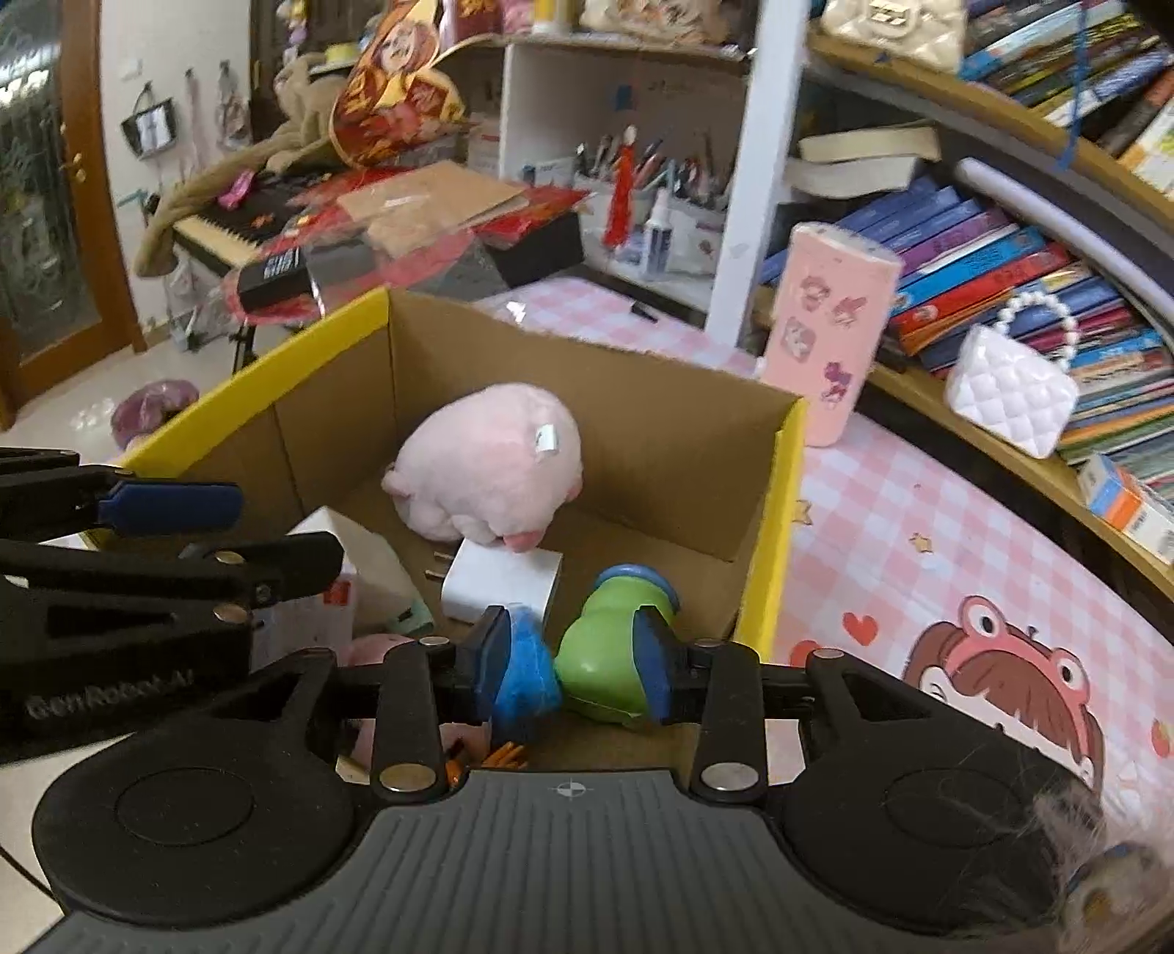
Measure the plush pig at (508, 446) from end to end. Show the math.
True size ≈ 9.9 cm
Endpoints: (432, 541), (552, 393)
Size in pixels = sqrt((552 - 432)^2 + (541 - 393)^2) = 191 px
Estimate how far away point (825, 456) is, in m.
0.405
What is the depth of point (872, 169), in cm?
37.9
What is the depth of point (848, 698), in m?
0.072
